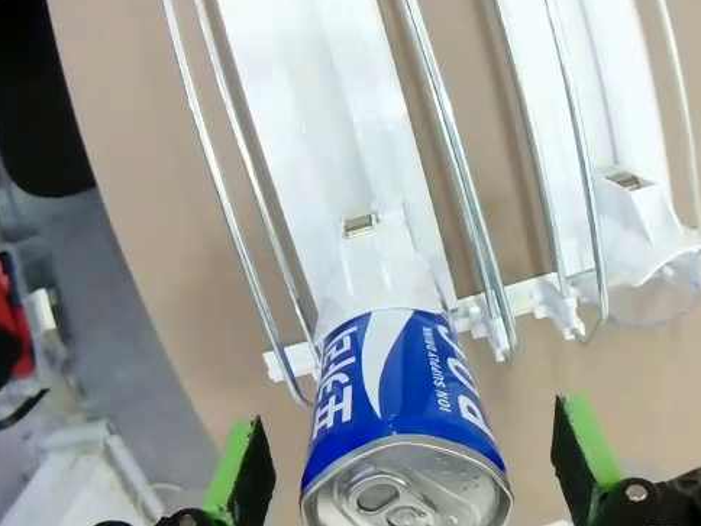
For the point at (258, 39) and the blue can located at (410, 402), how much farther from the camera is the first? Give it in cm. Roughly is fine. Use a full sentence.
Answer: From the viewpoint, the point at (258, 39) is farther than the blue can located at (410, 402) by approximately 9 cm.
Guess how far the point at (141, 334) is from the lens. Give it in cm. Roughly is fine. Use a full sentence.
Answer: The range from the camera to the point at (141, 334) is 128 cm.
which is deeper the point at (31, 228) or the point at (646, 225)
Use a full sentence.
Answer: Comparing how far the point at (31, 228) and the point at (646, 225) are from the camera, the farther is the point at (31, 228).
Need depth of the point at (119, 76) from the camera. Give it in cm. Roughly is fine. Use a full sentence.
Answer: From the viewpoint of this photo, the point at (119, 76) is 22 cm away.
280 cm — is the point at (122, 334) closer than that to the camera? Reply YES or NO.
Answer: YES.
Report the point-to-point distance between the point at (141, 334) and the blue can located at (410, 402). Give it in cm. Roughly is fine. Use a full sentence.
Answer: The distance from the point at (141, 334) to the blue can located at (410, 402) is 130 cm.
Find out if the point at (244, 41) is farther than 10 cm from the camera
Reply YES or NO.
Answer: YES.
